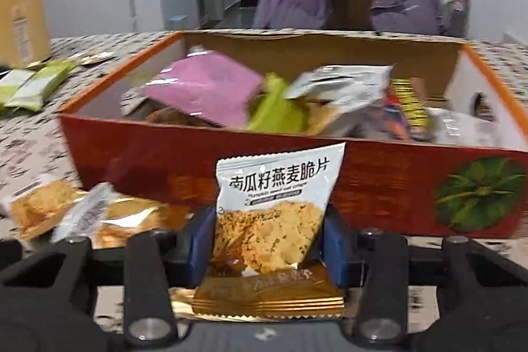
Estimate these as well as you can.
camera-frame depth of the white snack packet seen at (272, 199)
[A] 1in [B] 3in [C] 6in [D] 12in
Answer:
C
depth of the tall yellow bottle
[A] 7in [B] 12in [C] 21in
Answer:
C
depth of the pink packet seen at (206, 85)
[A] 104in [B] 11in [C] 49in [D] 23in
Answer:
B
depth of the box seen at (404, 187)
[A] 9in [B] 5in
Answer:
A
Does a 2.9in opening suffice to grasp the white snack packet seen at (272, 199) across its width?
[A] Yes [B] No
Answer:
A
